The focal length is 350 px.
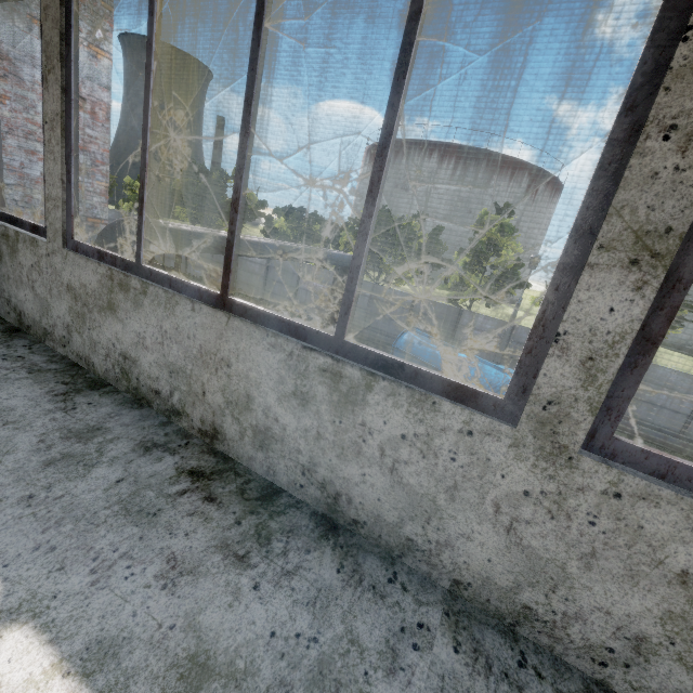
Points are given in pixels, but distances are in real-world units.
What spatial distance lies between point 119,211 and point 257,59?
3859 centimetres

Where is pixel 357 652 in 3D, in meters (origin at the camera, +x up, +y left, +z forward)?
(-1.04, -0.04, 1.18)

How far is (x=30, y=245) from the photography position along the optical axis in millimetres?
2588

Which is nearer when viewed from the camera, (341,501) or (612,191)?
(612,191)

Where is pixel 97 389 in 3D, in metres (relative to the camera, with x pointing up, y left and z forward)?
(-0.29, 1.66, 2.31)

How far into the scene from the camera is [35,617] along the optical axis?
1069 millimetres

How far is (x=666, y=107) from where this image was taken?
0.95 metres

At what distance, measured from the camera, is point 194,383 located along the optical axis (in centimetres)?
202

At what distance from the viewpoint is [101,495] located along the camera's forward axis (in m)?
1.54

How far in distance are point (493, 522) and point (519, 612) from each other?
1.24 ft

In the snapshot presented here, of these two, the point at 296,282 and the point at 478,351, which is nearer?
the point at 478,351

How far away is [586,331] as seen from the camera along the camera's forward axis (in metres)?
1.12

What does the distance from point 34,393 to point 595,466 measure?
2902 millimetres

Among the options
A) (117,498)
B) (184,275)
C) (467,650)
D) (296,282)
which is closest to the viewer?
(467,650)

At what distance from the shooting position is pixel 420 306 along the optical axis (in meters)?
21.4

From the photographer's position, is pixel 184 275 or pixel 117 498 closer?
pixel 117 498

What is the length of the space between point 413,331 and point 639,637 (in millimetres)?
15172

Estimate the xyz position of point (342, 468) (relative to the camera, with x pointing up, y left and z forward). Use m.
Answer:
(-0.58, 0.02, 1.64)

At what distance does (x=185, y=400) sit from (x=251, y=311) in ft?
2.49

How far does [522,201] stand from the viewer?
79125 mm

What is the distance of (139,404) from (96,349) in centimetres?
55

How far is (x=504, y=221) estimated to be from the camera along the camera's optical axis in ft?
77.6

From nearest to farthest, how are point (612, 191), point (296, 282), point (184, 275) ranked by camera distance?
point (612, 191) < point (296, 282) < point (184, 275)
